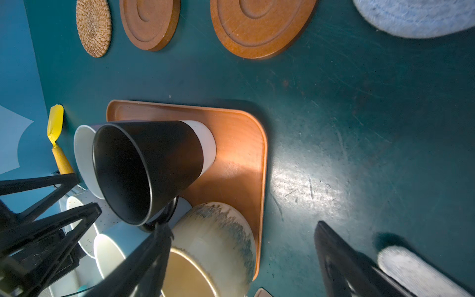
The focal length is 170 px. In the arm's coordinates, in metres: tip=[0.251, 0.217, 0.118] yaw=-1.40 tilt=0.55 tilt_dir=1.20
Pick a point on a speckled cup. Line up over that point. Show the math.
Speckled cup: at (211, 261)
Spot straight below the gripper: (280, 168)
Error right in the picture ~ -0.036 m
Error up in the picture ~ -0.056 m
Picture right, in the arm's axes = (cos(yaw), sin(yaw)) = (cos(-1.40), sin(-1.40)) = (0.170, -0.985)
Picture up, in the arm's axes = (-sin(yaw), cos(yaw)) = (0.985, 0.170)
Move = error right * picture right + error up * picture up = -0.036 * (0.170, -0.985) + (-0.056) * (0.985, 0.170) = (-0.061, 0.026) m
New position = tip + move = (0.251, 0.217) + (-0.061, 0.026) = (0.190, 0.243) m
Length of the move = sqrt((-0.061)**2 + 0.026**2) = 0.066 m
Lined up before the move (within 0.02 m)? 0.066 >= 0.02, so no
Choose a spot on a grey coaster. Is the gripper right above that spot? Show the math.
Grey coaster: at (416, 19)
Spot straight below the gripper: (280, 168)
Error right in the picture ~ 0.091 m
Error up in the picture ~ 0.122 m
Picture right, in the arm's axes = (cos(yaw), sin(yaw)) = (cos(-1.40), sin(-1.40)) = (0.170, -0.985)
Picture up, in the arm's axes = (-sin(yaw), cos(yaw)) = (0.985, 0.170)
Move = error right * picture right + error up * picture up = 0.091 * (0.170, -0.985) + 0.122 * (0.985, 0.170) = (0.136, -0.069) m
New position = tip + move = (0.251, 0.217) + (0.136, -0.069) = (0.387, 0.148) m
Length of the move = sqrt(0.136**2 + (-0.069)**2) = 0.153 m
Lined up (within 0.02 m)? 0.153 >= 0.02, so no
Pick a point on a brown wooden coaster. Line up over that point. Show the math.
Brown wooden coaster: at (258, 27)
Spot straight below the gripper: (280, 168)
Error right in the picture ~ -0.027 m
Error up in the picture ~ 0.136 m
Picture right, in the arm's axes = (cos(yaw), sin(yaw)) = (cos(-1.40), sin(-1.40)) = (0.170, -0.985)
Picture up, in the arm's axes = (-sin(yaw), cos(yaw)) = (0.985, 0.170)
Move = error right * picture right + error up * picture up = -0.027 * (0.170, -0.985) + 0.136 * (0.985, 0.170) = (0.129, 0.050) m
New position = tip + move = (0.251, 0.217) + (0.129, 0.050) = (0.380, 0.267) m
Length of the move = sqrt(0.129**2 + 0.050**2) = 0.138 m
Lined up before the move (within 0.02 m)? 0.138 >= 0.02, so no
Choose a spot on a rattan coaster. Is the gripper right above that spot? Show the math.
Rattan coaster: at (93, 13)
Spot straight below the gripper: (280, 168)
Error right in the picture ~ -0.330 m
Error up in the picture ~ 0.207 m
Picture right, in the arm's axes = (cos(yaw), sin(yaw)) = (cos(-1.40), sin(-1.40)) = (0.170, -0.985)
Picture up, in the arm's axes = (-sin(yaw), cos(yaw)) = (0.985, 0.170)
Move = error right * picture right + error up * picture up = -0.330 * (0.170, -0.985) + 0.207 * (0.985, 0.170) = (0.148, 0.360) m
New position = tip + move = (0.251, 0.217) + (0.148, 0.360) = (0.399, 0.577) m
Length of the move = sqrt(0.148**2 + 0.360**2) = 0.389 m
Lined up (within 0.02 m)? 0.389 >= 0.02, so no
